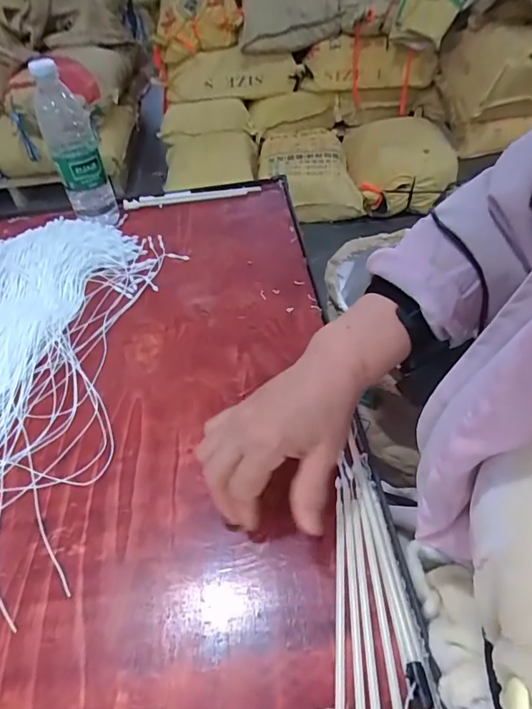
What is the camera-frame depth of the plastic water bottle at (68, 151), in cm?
64.0
